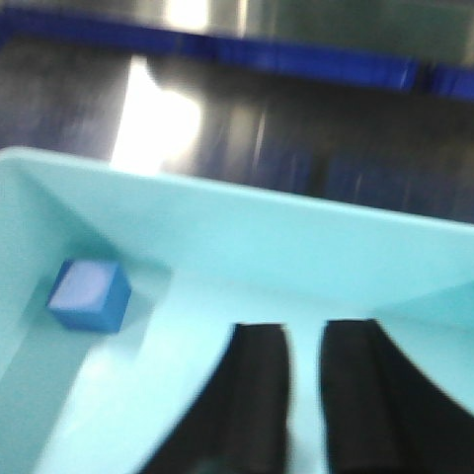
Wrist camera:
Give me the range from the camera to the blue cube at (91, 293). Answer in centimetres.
approx. 30.9 centimetres

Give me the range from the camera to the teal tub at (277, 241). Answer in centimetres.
approx. 29.2 centimetres

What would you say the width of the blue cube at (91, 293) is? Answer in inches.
approx. 1.9 inches

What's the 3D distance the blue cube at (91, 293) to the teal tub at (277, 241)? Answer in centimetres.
approx. 12.4 centimetres

